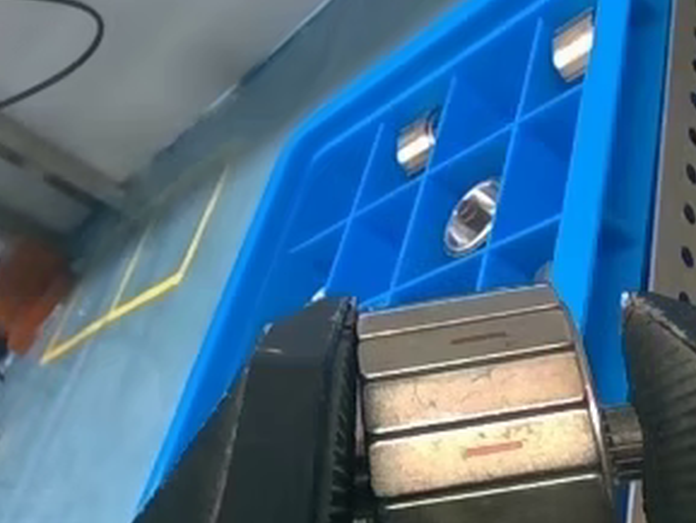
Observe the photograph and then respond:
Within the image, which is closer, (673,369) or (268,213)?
(673,369)

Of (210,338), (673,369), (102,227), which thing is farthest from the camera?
(102,227)

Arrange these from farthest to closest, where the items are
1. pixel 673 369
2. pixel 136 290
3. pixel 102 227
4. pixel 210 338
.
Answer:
pixel 102 227
pixel 136 290
pixel 210 338
pixel 673 369

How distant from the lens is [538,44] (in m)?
0.357

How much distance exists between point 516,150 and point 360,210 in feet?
0.345

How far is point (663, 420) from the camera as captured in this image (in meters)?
0.088

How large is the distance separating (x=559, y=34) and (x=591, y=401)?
0.274 m

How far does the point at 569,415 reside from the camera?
91 millimetres

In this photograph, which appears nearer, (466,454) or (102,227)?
(466,454)

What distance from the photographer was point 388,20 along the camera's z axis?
664 millimetres

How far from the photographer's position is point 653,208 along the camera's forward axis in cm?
25.6

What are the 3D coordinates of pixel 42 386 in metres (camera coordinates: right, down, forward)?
(-0.283, 0.116, 0.899)

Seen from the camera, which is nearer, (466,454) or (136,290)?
(466,454)

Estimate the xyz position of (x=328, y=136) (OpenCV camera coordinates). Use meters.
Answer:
(-0.009, -0.062, 0.476)

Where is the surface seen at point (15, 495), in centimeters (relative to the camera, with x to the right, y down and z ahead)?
(-26.7, 18.8, 78.3)

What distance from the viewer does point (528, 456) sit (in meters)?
0.088

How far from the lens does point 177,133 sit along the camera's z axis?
1010 mm

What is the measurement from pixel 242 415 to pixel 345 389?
0.014 meters

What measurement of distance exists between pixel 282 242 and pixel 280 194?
2.6 cm

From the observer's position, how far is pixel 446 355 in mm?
97

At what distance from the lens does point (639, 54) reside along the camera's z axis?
279mm

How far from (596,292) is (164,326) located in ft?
1.685

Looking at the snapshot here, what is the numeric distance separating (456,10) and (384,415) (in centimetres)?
33.4
